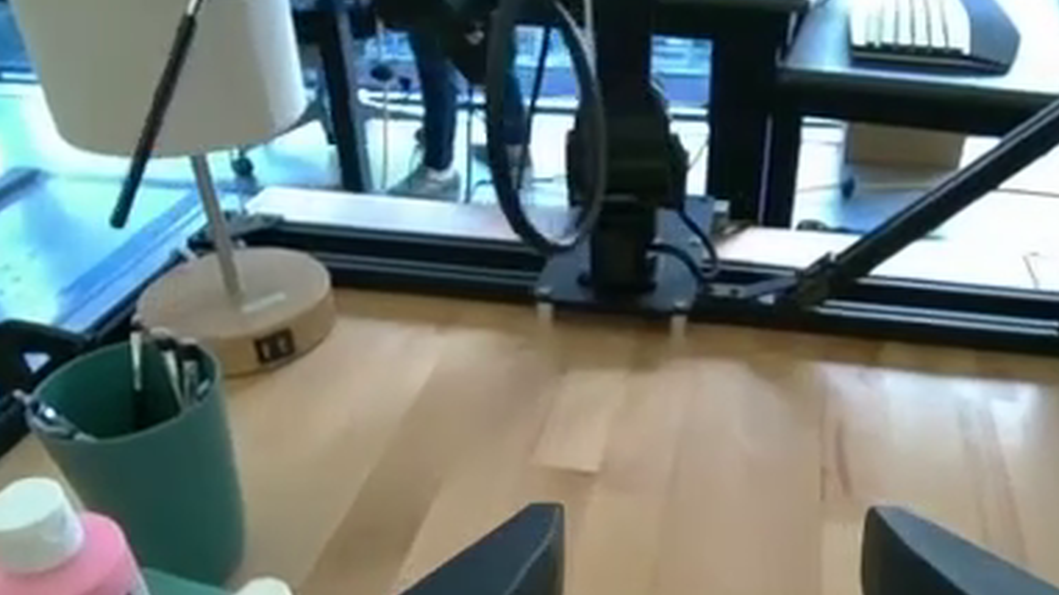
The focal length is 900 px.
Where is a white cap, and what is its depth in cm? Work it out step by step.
Location: (29, 521)
Endpoints: (8, 488), (57, 567)
Apparent size = sqrt((57 - 8)^2 + (567 - 488)^2) = 93 px
Physical size ≈ 3.2 cm
Distance = focal length * physical size / apparent size = 900 * 3.2 / 93 = 31.0 cm
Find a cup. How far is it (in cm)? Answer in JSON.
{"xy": [148, 474], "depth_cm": 42.1}
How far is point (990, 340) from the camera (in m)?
0.692
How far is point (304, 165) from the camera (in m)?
2.960
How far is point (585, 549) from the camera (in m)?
0.521
